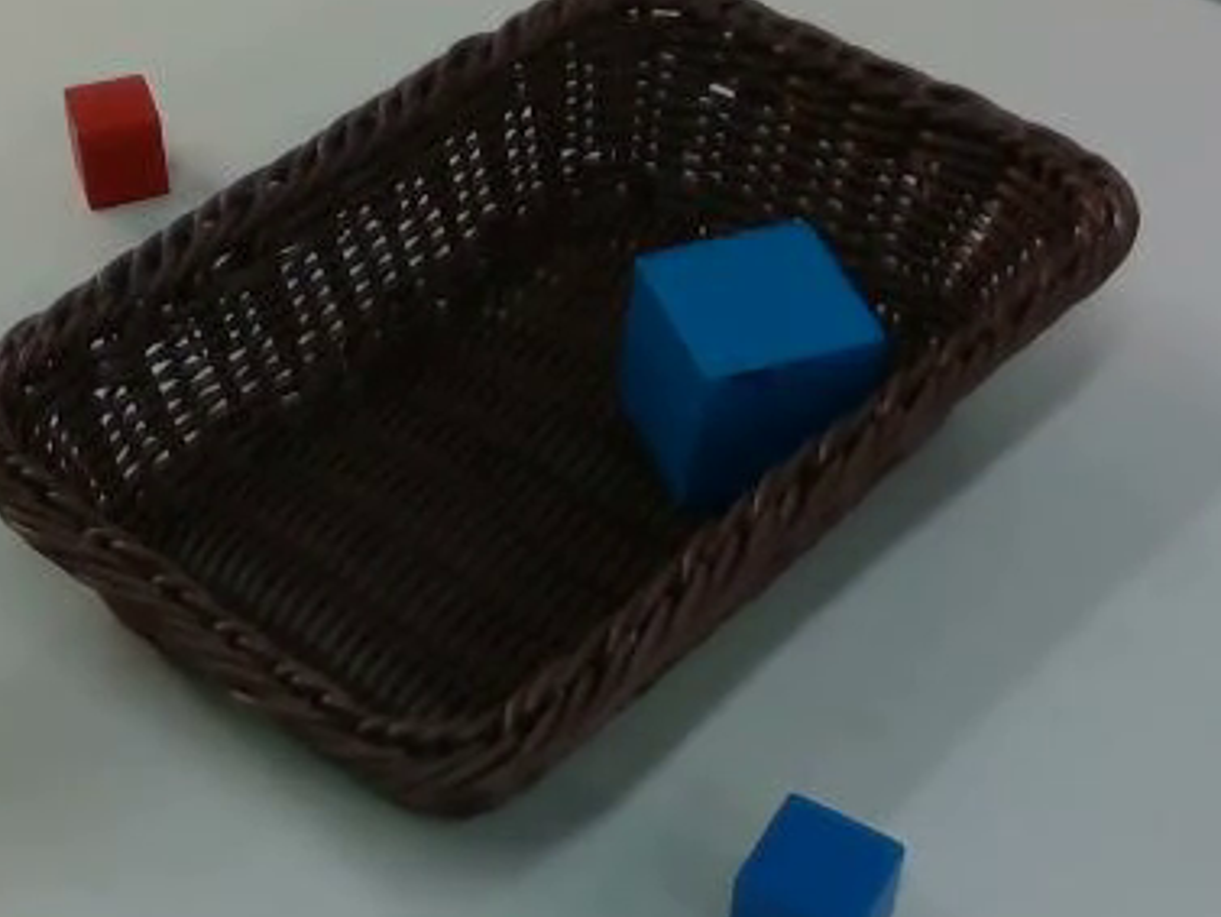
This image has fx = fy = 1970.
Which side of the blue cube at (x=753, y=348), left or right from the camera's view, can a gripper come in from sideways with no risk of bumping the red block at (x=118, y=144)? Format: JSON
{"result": "right"}
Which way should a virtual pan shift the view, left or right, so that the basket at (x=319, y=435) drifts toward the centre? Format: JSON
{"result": "left"}
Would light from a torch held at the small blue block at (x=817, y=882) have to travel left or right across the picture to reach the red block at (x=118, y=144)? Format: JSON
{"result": "left"}
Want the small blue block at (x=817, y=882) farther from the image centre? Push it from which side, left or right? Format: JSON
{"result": "left"}
